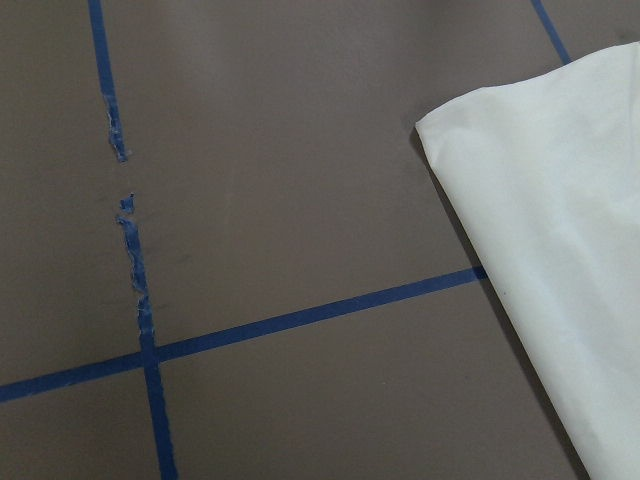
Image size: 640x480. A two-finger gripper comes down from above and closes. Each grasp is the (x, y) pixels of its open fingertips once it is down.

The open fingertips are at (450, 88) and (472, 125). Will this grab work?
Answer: Yes

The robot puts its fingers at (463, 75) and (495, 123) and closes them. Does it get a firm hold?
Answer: No

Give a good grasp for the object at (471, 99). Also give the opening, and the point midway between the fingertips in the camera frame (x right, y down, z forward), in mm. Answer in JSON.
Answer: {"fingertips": [[446, 93], [469, 123]], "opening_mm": 32, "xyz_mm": [111, -109, 377]}

